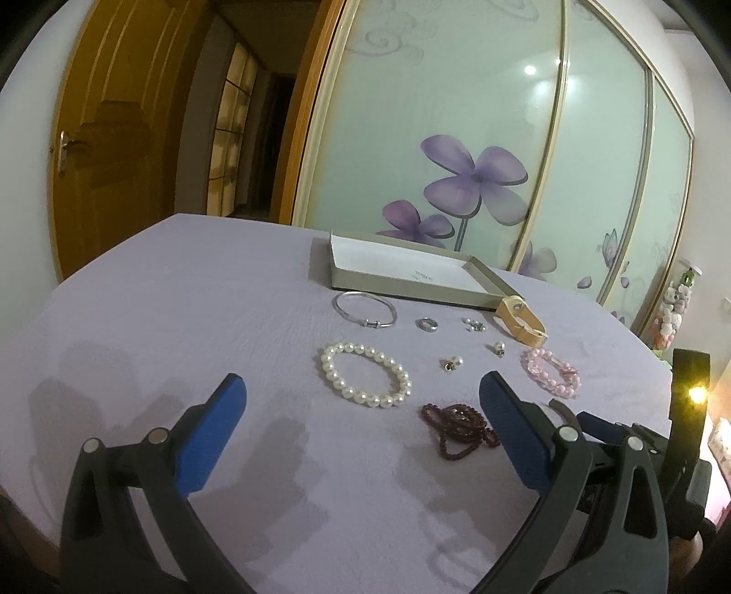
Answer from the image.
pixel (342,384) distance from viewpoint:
20 centimeters
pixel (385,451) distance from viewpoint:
16 centimeters
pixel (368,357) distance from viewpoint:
24 centimeters
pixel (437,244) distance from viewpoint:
94 centimeters
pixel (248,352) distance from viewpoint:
21 centimeters
